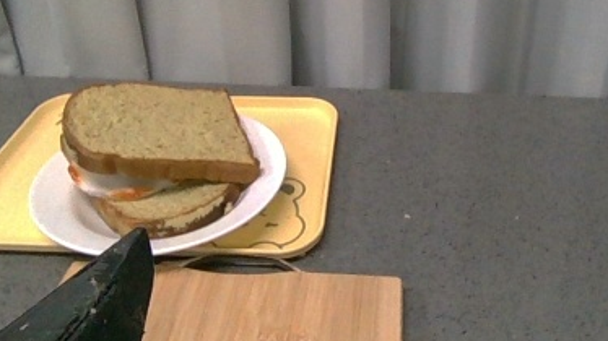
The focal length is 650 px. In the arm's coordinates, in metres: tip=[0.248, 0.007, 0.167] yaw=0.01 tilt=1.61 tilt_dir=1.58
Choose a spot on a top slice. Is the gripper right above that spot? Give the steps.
Top slice: pixel (135, 129)
Spot straight below the gripper: below the picture
Offset right in the picture ≈ -0.179 m
Offset up in the picture ≈ 0.352 m
Picture right, in the arm's axes = (cos(yaw), sin(yaw)) = (cos(0.01), sin(0.01)) = (1.000, 0.010)
Picture up, in the arm's axes = (-sin(yaw), cos(yaw)) = (-0.010, 1.000)
Move = offset right * picture right + offset up * picture up = -0.179 * (1.000, 0.010) + 0.352 * (-0.010, 1.000) = (-0.183, 0.350) m
New position = tip + move = (0.248, 0.007) + (-0.183, 0.350) = (0.065, 0.357) m
Length of the move = sqrt((-0.183)^2 + 0.350^2) = 0.395 m
Lined up (within 0.02 m)? 0.395 >= 0.02, so no
